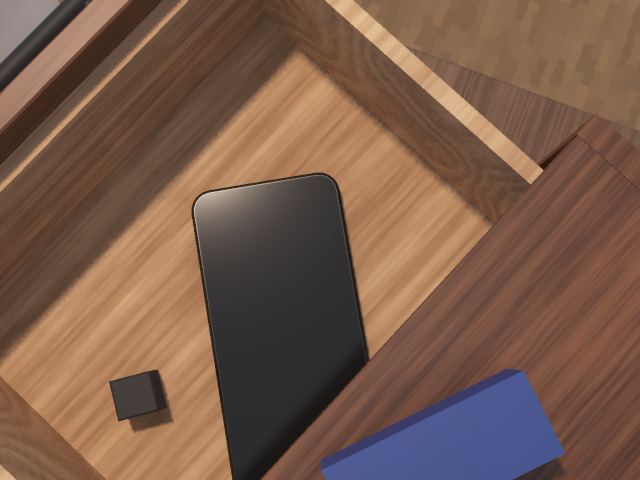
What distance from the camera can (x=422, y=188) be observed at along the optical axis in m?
0.478

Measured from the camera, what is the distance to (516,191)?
1.324 ft

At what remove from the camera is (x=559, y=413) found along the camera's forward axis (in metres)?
0.335

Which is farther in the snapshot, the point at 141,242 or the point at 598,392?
the point at 141,242

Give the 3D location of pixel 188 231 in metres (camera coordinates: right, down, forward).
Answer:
(-0.067, -0.004, 0.475)

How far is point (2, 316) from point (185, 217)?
0.105 m

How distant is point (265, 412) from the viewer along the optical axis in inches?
17.97

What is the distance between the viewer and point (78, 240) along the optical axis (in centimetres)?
47.5

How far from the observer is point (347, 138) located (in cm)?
48.1

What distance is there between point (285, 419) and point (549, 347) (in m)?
0.163

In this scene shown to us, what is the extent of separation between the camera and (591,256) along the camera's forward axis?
34.1 centimetres

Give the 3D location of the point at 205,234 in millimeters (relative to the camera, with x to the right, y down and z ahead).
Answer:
(-57, -3, 467)

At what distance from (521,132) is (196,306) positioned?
27.8 cm

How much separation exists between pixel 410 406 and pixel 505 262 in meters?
0.063

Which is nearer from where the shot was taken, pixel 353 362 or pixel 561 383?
pixel 561 383

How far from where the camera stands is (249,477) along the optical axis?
453 millimetres

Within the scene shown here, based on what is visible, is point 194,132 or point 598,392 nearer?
point 598,392

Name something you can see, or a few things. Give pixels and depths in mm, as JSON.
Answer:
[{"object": "block", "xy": [138, 395], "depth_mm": 443}]
